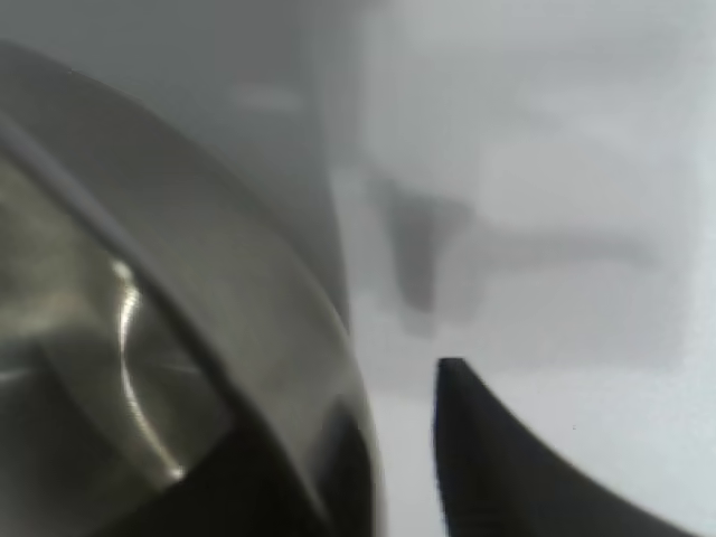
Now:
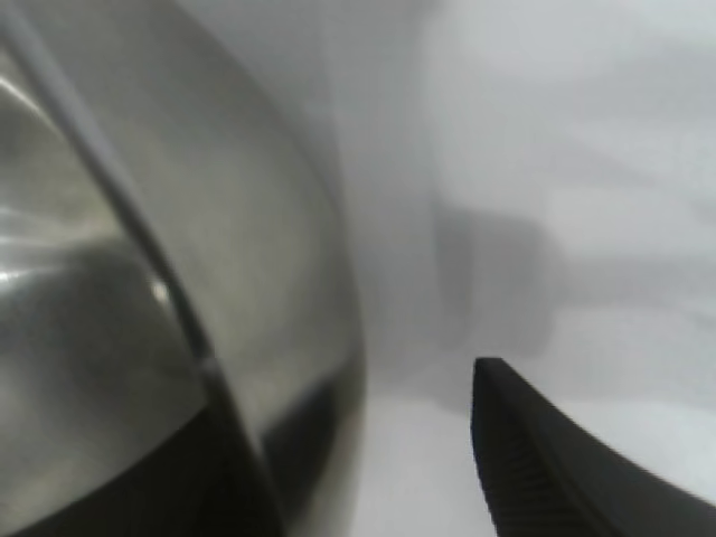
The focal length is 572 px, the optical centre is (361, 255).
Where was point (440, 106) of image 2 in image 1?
out of view
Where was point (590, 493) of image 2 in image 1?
on the gripper
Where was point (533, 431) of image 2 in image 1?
on the gripper
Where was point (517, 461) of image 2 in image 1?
on the gripper
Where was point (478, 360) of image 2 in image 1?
on the gripper
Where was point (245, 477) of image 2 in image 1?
on the gripper
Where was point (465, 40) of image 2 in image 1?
out of view
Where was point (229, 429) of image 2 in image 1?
on the gripper
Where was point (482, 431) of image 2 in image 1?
on the gripper
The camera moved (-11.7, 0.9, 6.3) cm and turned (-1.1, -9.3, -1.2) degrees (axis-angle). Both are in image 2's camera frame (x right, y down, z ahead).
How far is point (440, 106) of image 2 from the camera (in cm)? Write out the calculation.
Same point in image 1: out of view, so can't triangulate
Depth by eye ≈ 12.8 cm
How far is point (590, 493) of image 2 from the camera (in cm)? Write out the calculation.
Same point in image 1: it moves with the camera, so can't triangulate
Depth by eye ≈ 7.1 cm
